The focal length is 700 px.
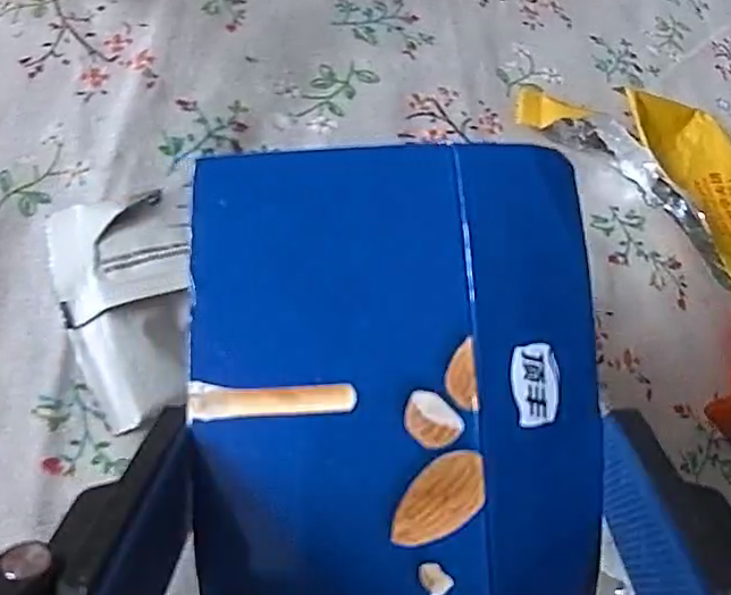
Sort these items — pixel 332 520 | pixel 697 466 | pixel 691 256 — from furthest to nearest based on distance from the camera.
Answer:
pixel 691 256
pixel 697 466
pixel 332 520

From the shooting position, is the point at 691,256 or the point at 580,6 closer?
the point at 691,256

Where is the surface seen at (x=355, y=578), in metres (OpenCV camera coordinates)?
(-0.002, 0.043, 0.102)

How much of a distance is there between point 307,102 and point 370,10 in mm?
69

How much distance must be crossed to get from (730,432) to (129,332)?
8.28 inches

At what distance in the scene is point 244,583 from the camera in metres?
0.10

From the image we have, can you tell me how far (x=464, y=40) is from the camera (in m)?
0.30

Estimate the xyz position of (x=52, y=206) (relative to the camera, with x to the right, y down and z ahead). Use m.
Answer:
(-0.104, -0.029, 0.214)

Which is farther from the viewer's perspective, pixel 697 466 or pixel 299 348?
pixel 697 466

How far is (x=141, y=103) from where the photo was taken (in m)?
0.24

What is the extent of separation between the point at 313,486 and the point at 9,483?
11.5 centimetres

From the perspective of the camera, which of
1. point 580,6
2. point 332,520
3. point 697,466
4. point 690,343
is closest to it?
point 332,520

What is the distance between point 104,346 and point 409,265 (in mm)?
113

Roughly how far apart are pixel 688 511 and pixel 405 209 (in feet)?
0.21

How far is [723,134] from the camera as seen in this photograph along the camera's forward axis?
0.29m

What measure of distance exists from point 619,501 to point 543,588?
0.73 inches

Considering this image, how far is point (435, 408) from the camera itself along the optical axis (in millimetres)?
107

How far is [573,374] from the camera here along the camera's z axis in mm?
111

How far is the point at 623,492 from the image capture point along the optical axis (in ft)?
0.33

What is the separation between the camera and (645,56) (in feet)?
1.11

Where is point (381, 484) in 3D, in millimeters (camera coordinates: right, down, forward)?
(2, 29, 105)

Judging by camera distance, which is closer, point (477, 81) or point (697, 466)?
point (697, 466)

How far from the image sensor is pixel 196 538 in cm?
10.3
